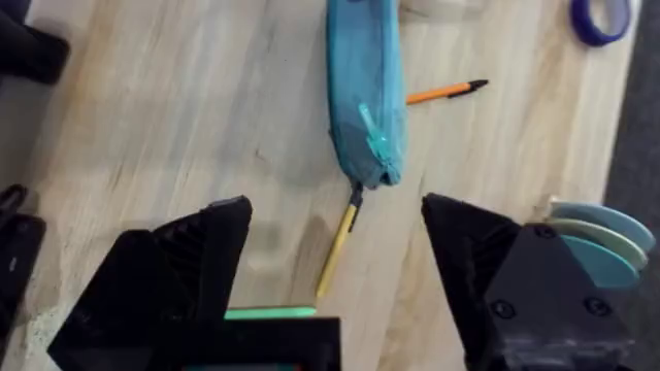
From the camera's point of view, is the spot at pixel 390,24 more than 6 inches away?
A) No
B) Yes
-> B
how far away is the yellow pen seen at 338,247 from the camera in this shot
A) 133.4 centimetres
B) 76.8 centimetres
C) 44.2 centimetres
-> C
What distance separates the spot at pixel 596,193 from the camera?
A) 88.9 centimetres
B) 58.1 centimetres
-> B
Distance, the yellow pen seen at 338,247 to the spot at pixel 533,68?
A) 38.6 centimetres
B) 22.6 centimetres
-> A
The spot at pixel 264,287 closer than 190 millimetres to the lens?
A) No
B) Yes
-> A
